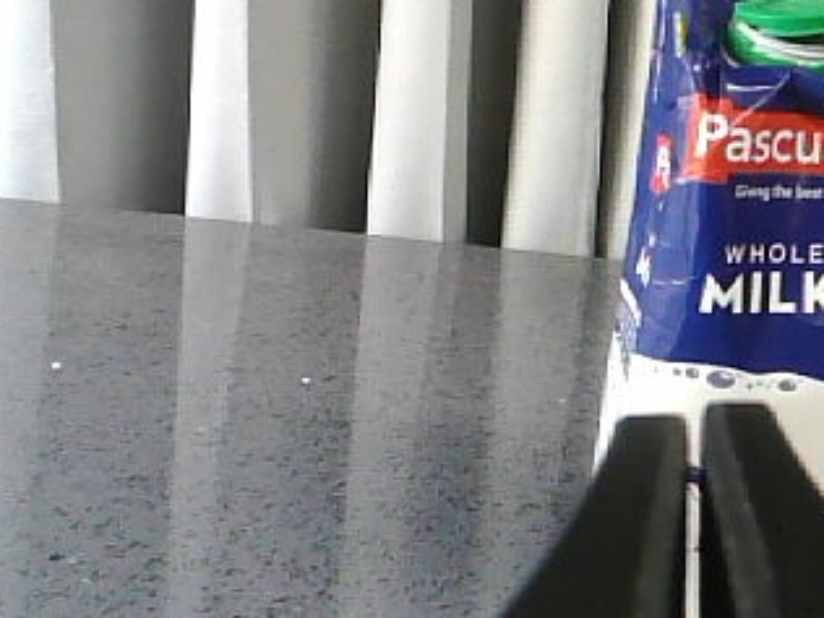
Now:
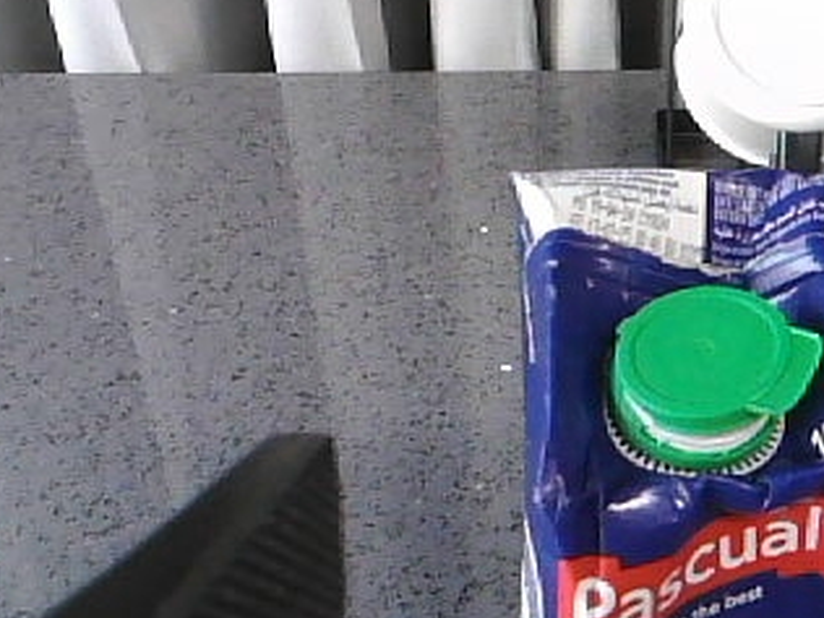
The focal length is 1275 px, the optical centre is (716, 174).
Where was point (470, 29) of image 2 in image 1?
[539, 211]
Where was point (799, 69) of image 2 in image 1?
out of view
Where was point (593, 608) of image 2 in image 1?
[711, 133]
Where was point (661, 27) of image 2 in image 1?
hidden
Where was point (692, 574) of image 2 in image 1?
[776, 151]
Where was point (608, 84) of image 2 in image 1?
hidden
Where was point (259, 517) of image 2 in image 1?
on the gripper
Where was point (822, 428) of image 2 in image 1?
out of view
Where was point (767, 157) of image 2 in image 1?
hidden
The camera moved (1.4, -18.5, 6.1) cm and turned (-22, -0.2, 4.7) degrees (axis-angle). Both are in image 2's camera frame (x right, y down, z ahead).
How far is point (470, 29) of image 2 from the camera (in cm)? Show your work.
Same point in image 1: (539, 211)
Lens distortion: small
With the camera's turn undone = (539, 211) rotated by (22, 0.2, -4.7) degrees = (515, -282)
Disparity in y = -282 - 29 = -311 px
Pixels from centre = -282 - 174 = -456 px
Depth = (focal length · move down - pixels from centre · move ahead) / disparity = (1275 · (-18.5) - (-456) · 6.1) / (-311) = (-23587.5 - (-2781.6)) / (-311) = -20805.9 / (-311) = 66.9 cm
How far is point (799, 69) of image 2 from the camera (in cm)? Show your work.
Same point in image 1: out of view, so can't triangulate
Estimated depth ≈ 44.4 cm
